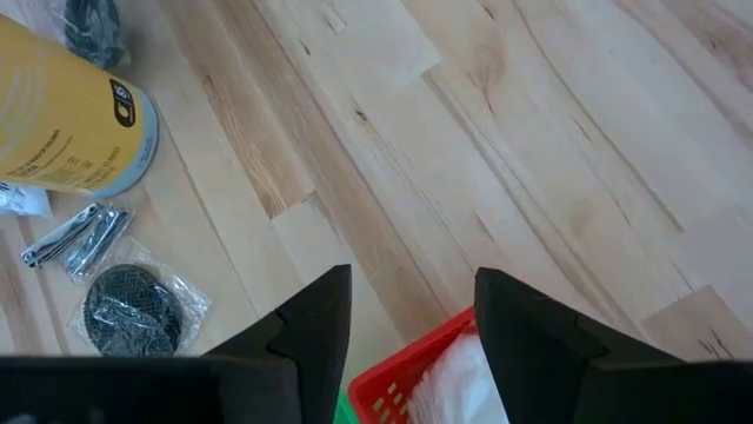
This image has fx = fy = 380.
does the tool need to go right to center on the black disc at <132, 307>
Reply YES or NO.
NO

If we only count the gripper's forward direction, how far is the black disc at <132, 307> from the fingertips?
Roughly 15.8 cm

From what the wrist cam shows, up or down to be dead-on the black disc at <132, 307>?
Down

